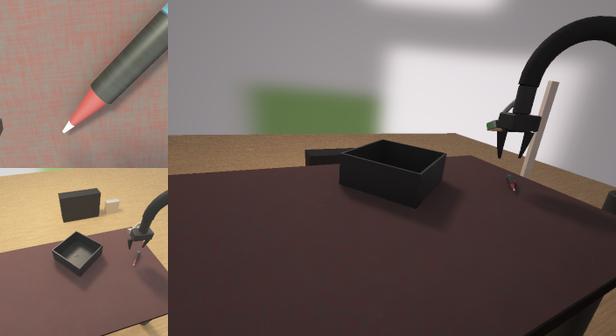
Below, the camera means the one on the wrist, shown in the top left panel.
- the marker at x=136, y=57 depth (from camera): 14.1 centimeters
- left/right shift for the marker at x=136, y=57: Right by 2.5 centimeters
